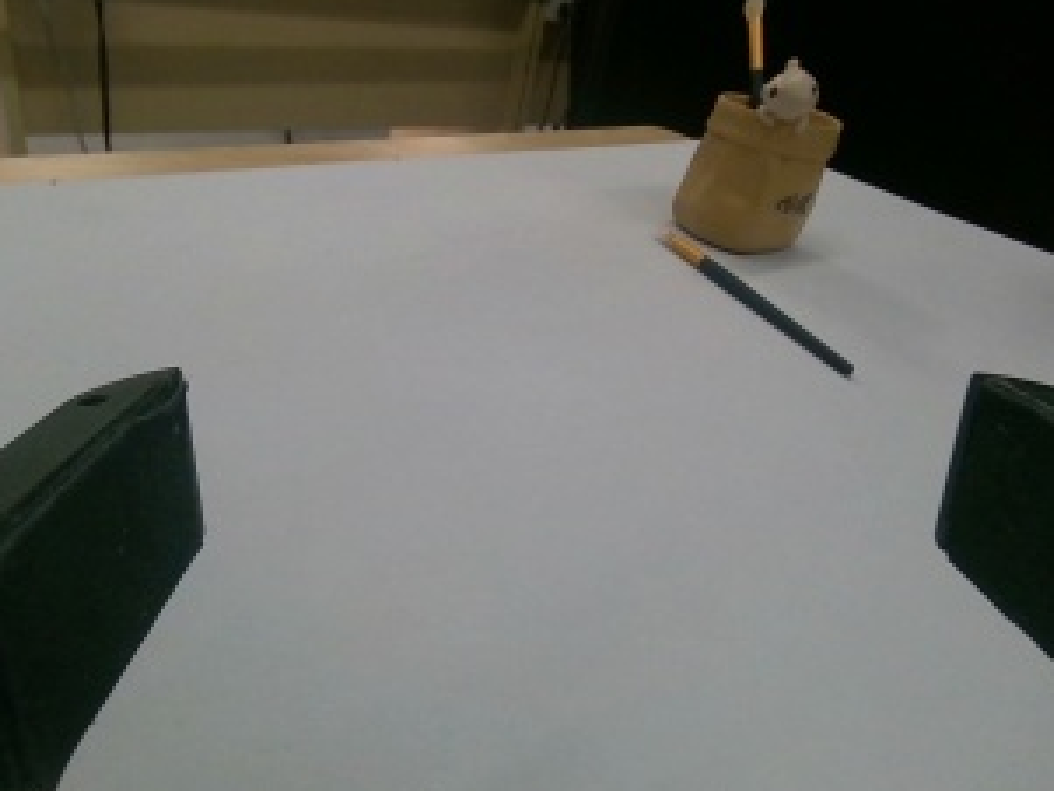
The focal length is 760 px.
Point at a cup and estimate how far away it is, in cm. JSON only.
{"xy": [758, 173], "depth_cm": 41.9}
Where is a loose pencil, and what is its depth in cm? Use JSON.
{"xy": [758, 299], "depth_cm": 37.6}
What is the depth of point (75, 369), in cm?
24.7
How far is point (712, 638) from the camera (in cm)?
19.8
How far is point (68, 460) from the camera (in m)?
0.071
